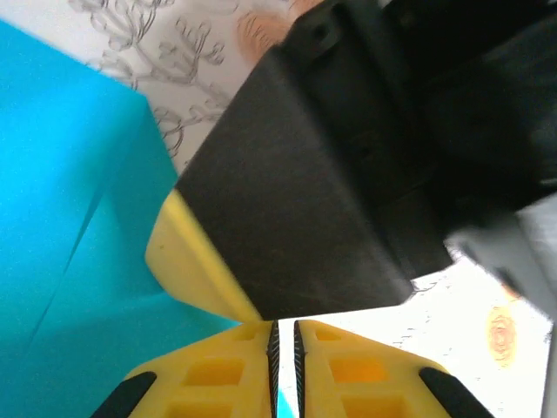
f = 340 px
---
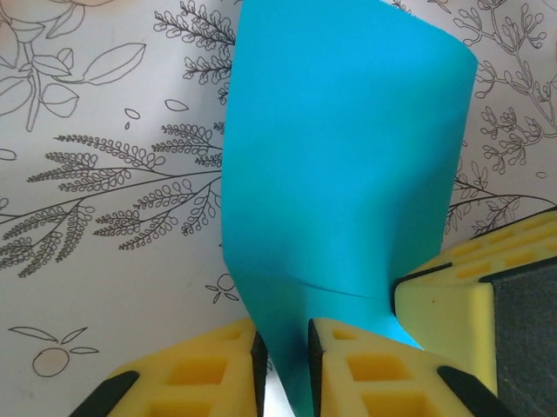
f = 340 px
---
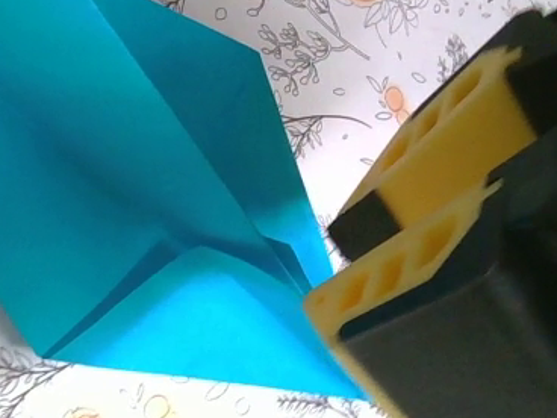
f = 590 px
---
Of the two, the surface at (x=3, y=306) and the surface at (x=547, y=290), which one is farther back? surface at (x=3, y=306)
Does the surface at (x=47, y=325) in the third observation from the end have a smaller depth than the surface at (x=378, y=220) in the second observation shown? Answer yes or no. Yes.
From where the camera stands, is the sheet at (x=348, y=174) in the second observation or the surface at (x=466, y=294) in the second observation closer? surface at (x=466, y=294) in the second observation
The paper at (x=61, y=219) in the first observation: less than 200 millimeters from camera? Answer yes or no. Yes.
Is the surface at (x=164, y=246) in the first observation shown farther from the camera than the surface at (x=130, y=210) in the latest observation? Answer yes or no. No.
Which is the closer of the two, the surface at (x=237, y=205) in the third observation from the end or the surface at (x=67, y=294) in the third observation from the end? surface at (x=237, y=205) in the third observation from the end
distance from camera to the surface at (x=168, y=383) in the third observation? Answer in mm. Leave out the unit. 179
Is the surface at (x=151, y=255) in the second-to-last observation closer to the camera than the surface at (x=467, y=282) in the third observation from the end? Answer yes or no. Yes.
